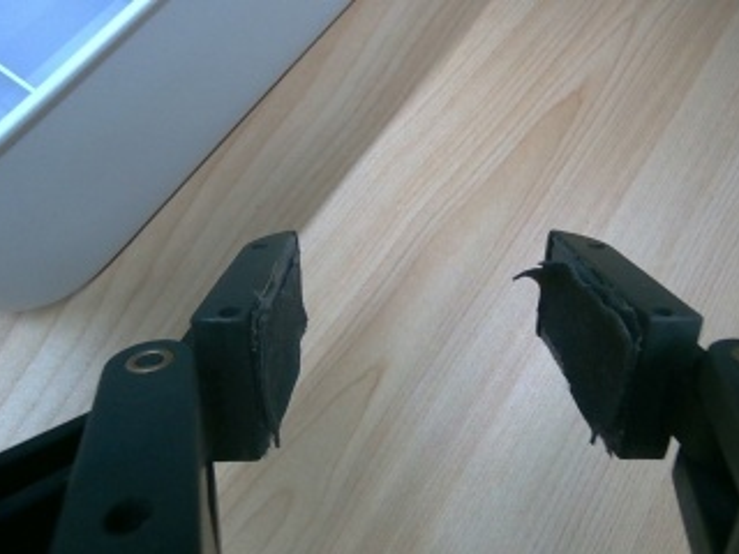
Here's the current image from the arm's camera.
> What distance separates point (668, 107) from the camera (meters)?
0.211
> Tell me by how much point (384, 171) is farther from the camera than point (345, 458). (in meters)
0.028
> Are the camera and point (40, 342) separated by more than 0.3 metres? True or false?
false
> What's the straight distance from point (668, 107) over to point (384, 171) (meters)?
0.130
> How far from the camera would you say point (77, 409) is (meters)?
0.161
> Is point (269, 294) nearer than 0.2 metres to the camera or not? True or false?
true
